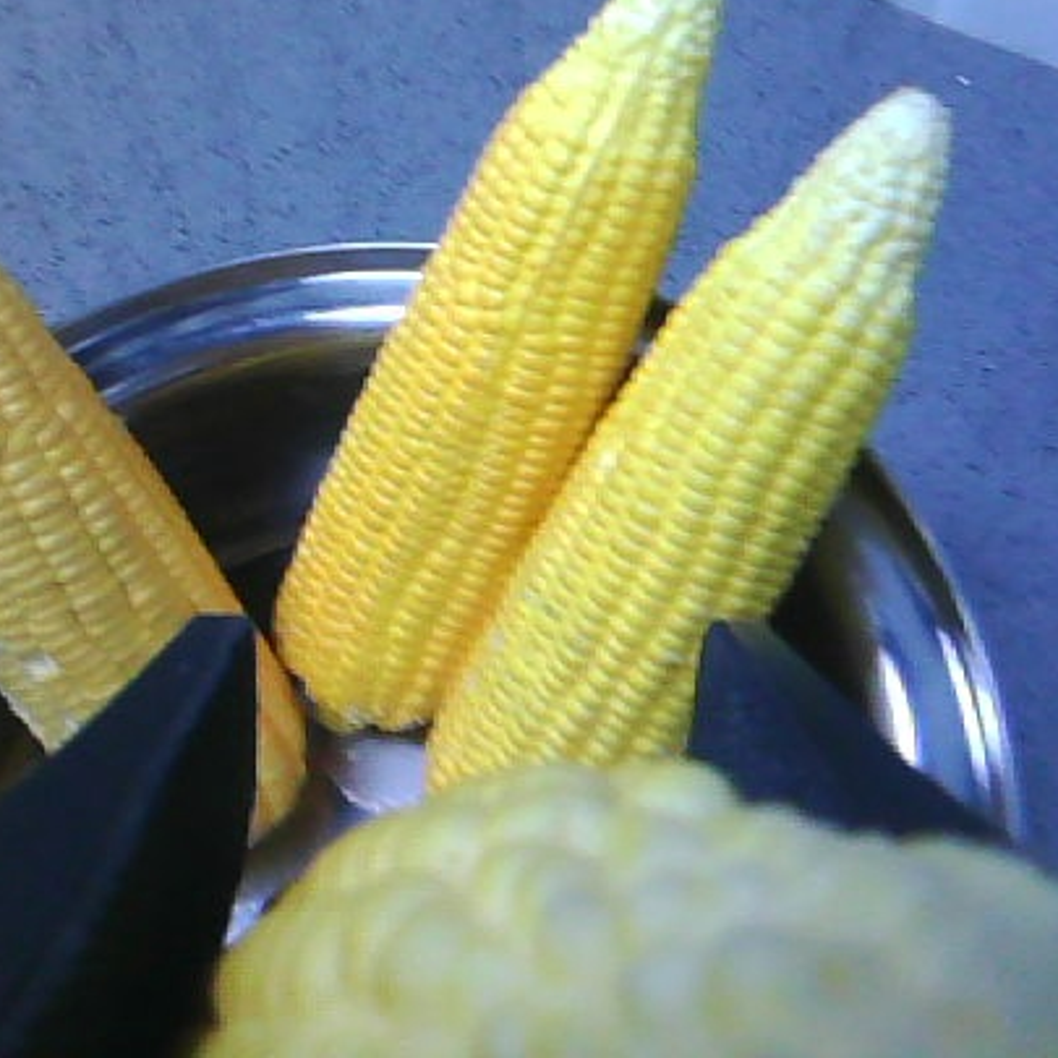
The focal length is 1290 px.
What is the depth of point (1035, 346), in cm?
45.4
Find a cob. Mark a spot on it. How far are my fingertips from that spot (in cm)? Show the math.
Where the fingertips would meet: at (486, 714), depth ≈ 12.0 cm
Cob: at (683, 521), depth ≈ 23.4 cm
Ahead = object depth - fingertip depth = 23.4 - 12.0 = 11.4 cm
Right of the fingertips ≈ 3.6 cm
Down from the fingertips ≈ -0.6 cm
Total distance = sqrt(ahead^2 + right^2 + down^2) = sqrt(11.4^2 + 3.6^2 + (-0.6)^2) = 12.0 cm
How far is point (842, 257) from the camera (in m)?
0.221
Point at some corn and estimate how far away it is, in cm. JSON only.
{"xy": [56, 549], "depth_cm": 24.2}
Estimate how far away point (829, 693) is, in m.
0.102
